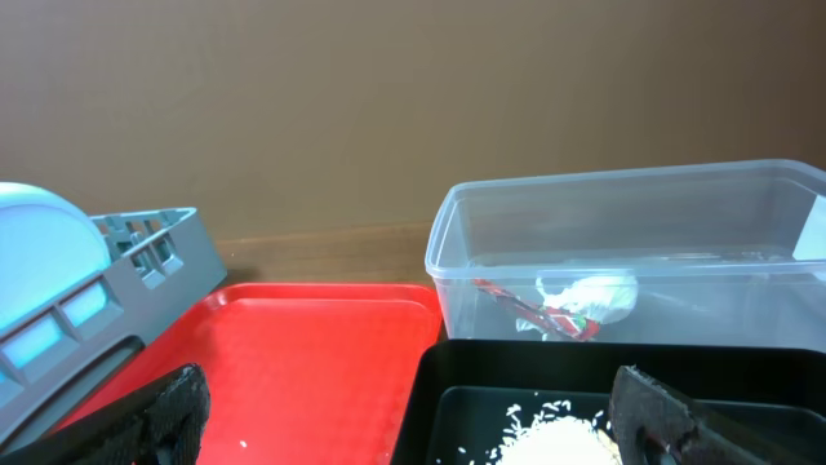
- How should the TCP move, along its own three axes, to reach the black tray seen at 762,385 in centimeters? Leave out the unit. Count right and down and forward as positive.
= [23.4, 13.7, 13.8]
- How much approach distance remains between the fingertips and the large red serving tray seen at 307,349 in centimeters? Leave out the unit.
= 25.2
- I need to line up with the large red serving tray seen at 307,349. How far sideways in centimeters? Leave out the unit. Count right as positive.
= -10.1
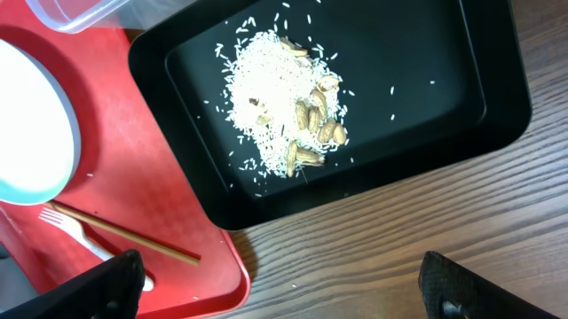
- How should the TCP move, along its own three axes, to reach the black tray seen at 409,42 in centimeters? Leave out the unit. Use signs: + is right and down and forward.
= [10.3, -6.0, 17.9]
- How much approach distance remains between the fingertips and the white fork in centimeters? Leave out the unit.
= 21.0
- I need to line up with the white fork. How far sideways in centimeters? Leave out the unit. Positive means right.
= -26.4
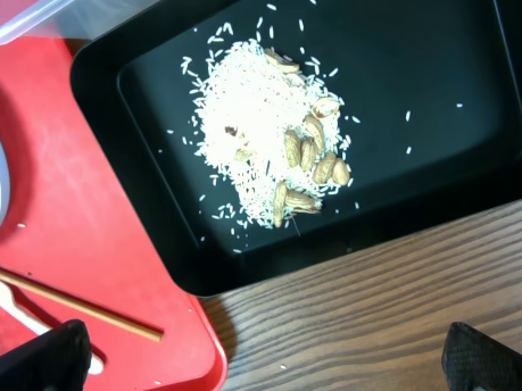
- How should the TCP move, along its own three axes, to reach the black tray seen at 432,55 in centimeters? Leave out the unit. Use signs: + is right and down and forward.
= [10.4, -6.0, 17.9]
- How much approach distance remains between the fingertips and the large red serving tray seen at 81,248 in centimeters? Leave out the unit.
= 20.5
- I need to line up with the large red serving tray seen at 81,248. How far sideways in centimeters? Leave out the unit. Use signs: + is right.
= -16.4
